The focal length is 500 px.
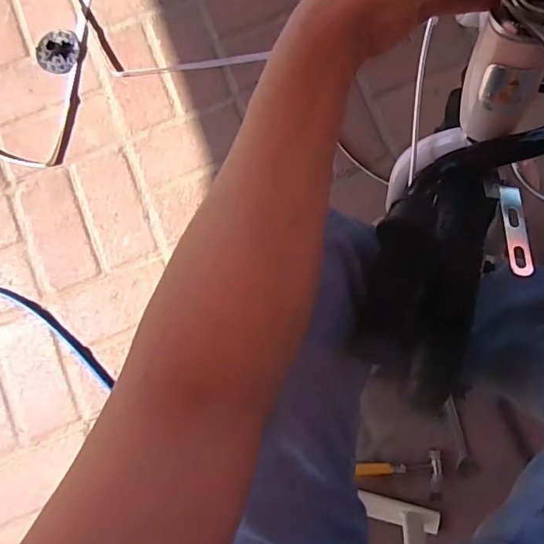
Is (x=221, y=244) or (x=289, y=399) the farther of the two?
(x=289, y=399)

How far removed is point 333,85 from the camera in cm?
25.5

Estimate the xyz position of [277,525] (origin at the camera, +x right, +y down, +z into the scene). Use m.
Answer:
(0.010, 0.163, 0.353)

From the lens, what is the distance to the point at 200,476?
0.767 feet

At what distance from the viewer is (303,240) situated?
270 millimetres

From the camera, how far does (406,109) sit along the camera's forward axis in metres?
0.80

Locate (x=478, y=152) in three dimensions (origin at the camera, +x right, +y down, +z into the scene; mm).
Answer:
(166, -95, 368)

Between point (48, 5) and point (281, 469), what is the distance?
875 mm

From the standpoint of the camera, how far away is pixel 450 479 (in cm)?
75.5

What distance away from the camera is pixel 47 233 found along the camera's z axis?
2.892ft

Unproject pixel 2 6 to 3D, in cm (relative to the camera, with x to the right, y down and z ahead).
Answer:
(-44.2, -45.8, 89.4)

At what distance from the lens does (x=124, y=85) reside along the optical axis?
2.824 ft

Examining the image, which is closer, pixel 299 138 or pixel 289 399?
pixel 299 138

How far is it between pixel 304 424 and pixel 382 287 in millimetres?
102

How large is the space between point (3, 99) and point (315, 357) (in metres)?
0.81

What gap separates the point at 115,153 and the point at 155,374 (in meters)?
0.69

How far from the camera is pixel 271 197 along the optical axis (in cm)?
25.7

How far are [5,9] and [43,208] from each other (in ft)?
1.15

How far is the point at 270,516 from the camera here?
0.35 metres

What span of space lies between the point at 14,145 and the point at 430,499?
2.835 ft
